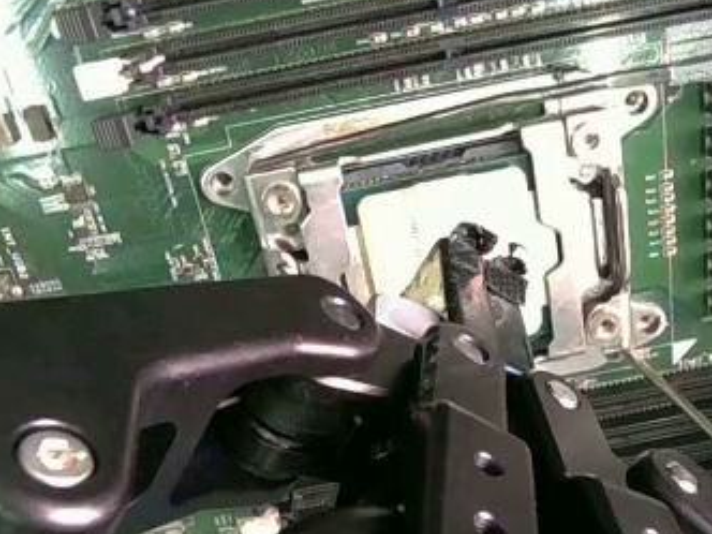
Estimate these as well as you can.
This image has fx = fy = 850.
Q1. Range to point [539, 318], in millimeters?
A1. 201 mm

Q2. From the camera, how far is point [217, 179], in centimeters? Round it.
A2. 19 cm

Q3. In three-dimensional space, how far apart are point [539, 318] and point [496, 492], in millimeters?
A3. 116 mm

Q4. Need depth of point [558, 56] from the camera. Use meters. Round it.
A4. 0.18 m

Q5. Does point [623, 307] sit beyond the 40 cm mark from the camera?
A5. No

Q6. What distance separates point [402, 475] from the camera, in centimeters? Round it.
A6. 10 cm

